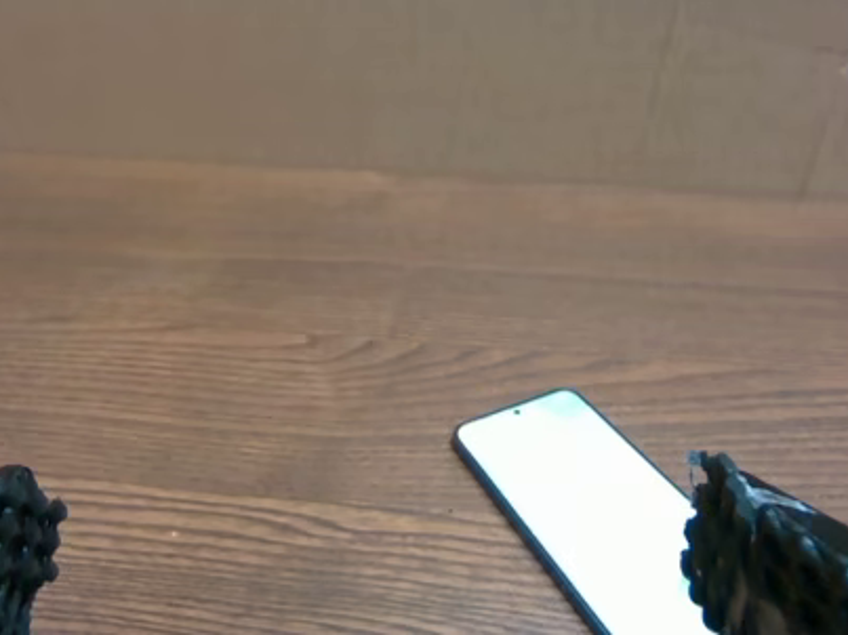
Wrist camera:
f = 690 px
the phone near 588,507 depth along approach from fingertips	0.15 metres
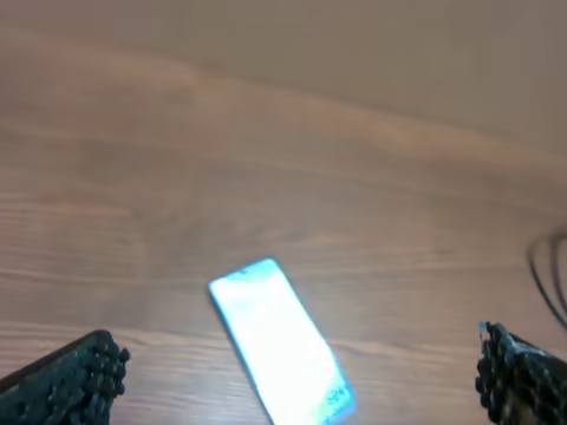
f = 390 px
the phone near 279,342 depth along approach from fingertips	0.20 metres
